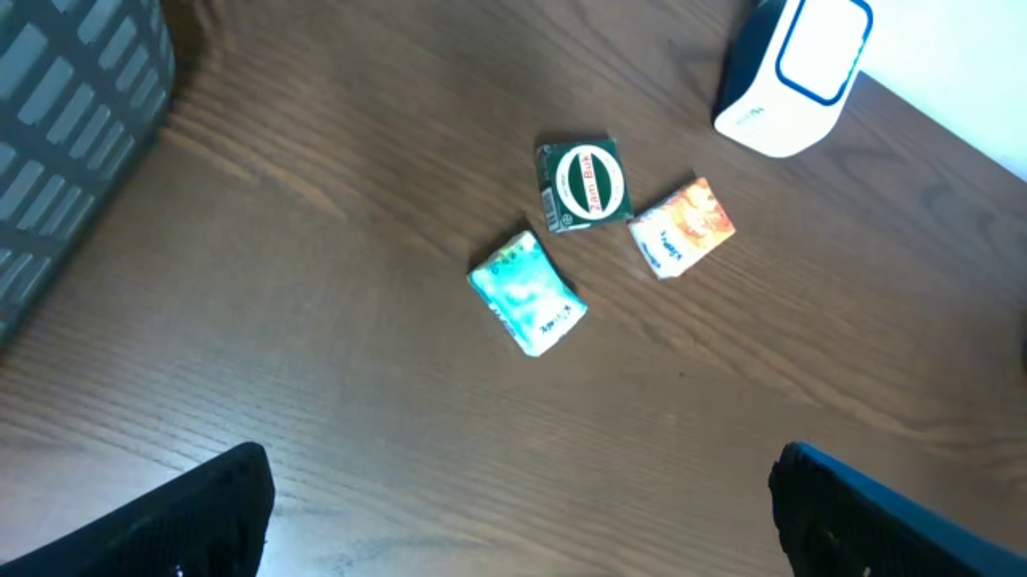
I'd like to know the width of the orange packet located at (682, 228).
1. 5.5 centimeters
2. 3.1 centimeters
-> 1. 5.5 centimeters
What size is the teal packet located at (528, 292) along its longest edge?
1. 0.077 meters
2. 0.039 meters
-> 1. 0.077 meters
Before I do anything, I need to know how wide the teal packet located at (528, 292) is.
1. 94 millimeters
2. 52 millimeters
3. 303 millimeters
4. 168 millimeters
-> 2. 52 millimeters
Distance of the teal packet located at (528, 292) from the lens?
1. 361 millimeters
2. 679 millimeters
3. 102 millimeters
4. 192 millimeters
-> 1. 361 millimeters
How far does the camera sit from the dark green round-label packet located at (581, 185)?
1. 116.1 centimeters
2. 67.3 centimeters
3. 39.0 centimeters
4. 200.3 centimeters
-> 3. 39.0 centimeters
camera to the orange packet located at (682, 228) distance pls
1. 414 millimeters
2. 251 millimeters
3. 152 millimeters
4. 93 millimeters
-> 1. 414 millimeters
